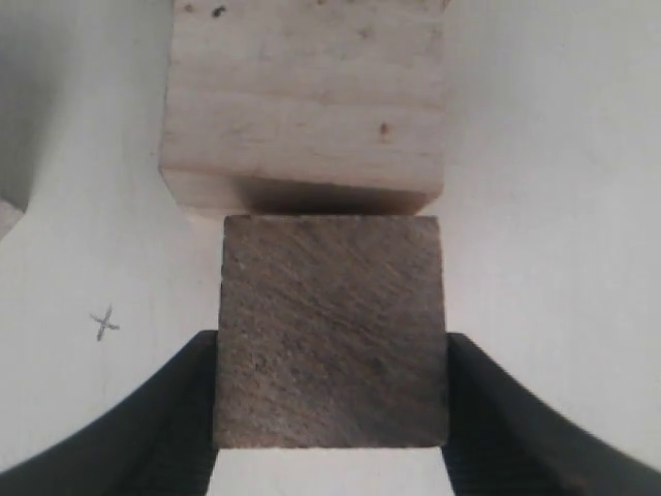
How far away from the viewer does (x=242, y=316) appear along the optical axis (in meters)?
0.099

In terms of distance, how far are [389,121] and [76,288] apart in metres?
0.107

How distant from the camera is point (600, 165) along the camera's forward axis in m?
0.182

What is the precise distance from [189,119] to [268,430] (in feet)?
0.201

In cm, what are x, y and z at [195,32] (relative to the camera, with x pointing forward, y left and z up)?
(10.6, 2.8, 4.1)

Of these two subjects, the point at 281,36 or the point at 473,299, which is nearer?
the point at 281,36

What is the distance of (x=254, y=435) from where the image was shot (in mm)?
75

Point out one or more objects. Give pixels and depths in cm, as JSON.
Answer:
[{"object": "pale third-largest wooden cube", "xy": [331, 342], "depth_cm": 9.9}]

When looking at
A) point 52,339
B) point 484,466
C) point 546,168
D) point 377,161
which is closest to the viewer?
point 484,466

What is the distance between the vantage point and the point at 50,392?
14.7 centimetres

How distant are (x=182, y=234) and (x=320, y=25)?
81 mm

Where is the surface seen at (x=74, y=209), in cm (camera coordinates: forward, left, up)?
(15.7, 7.8, 0.6)

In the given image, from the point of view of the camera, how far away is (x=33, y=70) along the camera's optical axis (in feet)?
0.537

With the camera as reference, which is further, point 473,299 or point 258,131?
point 473,299

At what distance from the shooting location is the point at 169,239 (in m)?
0.159

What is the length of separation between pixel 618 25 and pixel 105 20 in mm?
185

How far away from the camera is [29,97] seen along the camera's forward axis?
0.162 meters

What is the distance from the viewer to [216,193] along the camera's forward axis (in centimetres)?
11.6
